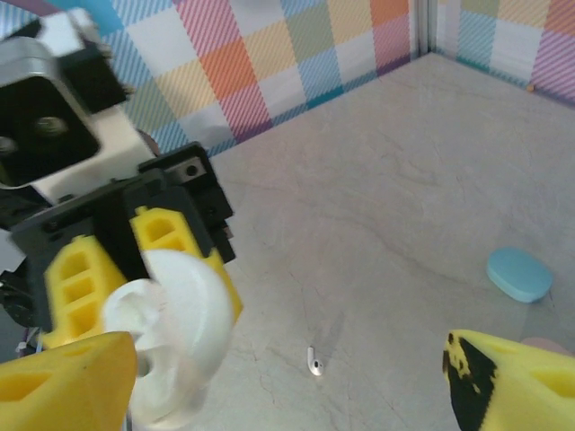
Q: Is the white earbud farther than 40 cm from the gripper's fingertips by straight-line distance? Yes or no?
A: no
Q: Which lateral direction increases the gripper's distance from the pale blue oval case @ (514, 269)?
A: left
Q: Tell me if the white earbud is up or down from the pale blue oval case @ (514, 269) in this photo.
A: down
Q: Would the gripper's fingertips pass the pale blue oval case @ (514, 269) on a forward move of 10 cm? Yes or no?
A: no
